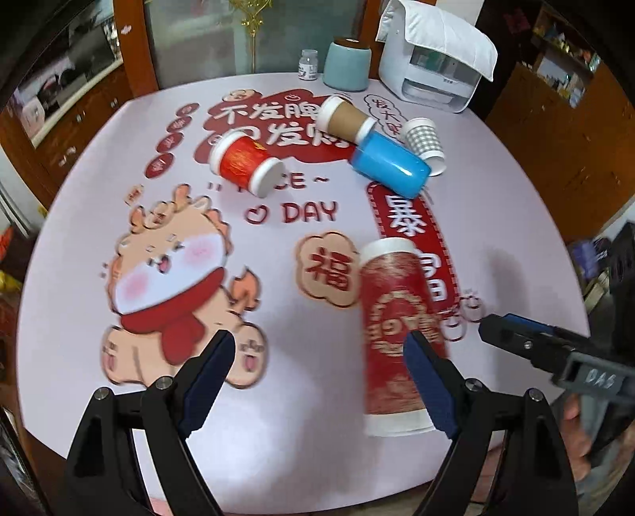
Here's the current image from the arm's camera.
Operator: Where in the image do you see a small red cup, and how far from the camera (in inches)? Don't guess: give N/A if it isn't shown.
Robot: column 242, row 163, 10.3 in
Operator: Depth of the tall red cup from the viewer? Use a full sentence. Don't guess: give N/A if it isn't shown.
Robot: By my estimate, the tall red cup is 7.0 in from the camera.
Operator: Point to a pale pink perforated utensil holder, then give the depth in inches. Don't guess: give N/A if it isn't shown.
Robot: N/A
